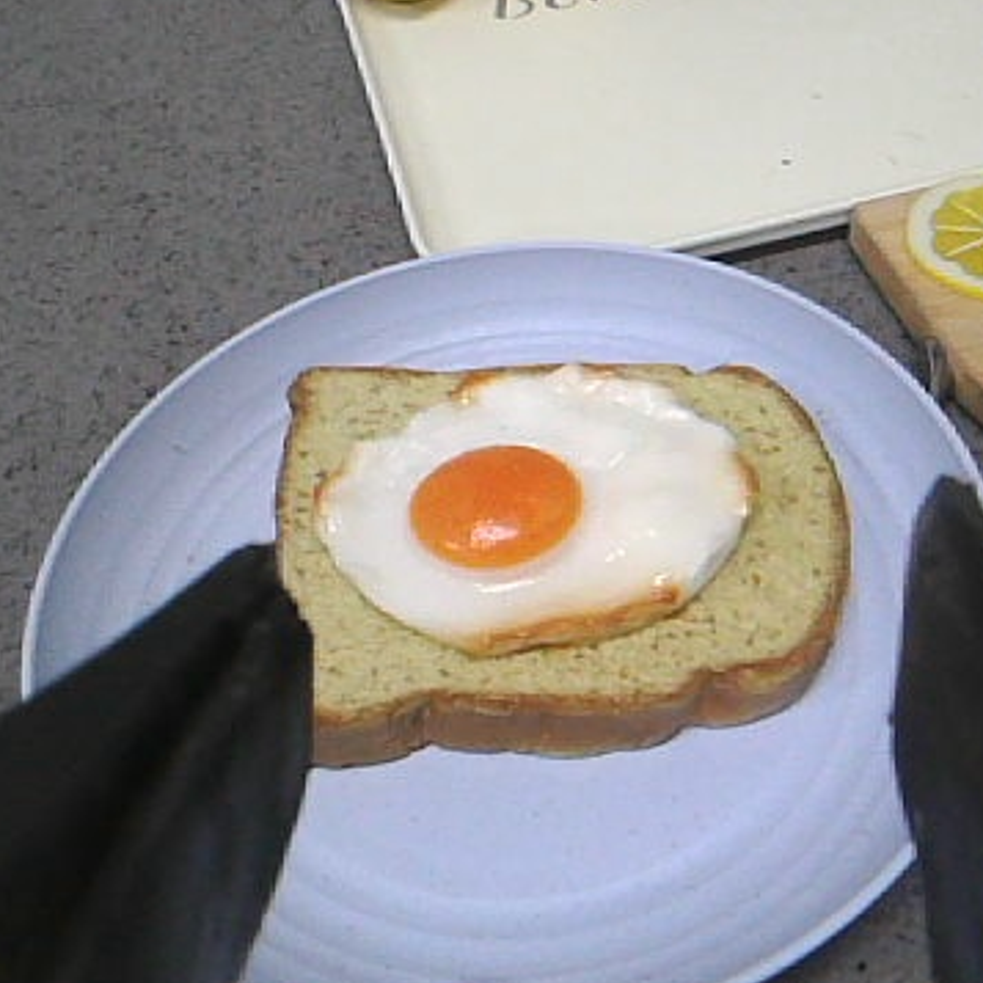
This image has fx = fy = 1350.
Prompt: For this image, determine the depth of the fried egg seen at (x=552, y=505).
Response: approximately 31.8 cm

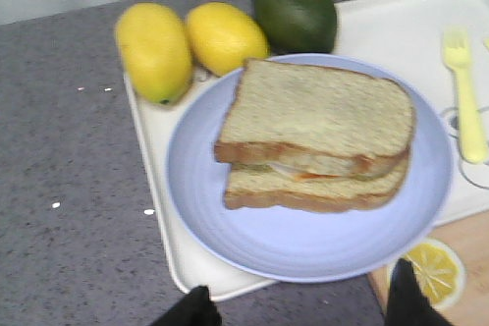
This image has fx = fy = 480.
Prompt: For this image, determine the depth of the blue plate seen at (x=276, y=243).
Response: approximately 37.9 cm

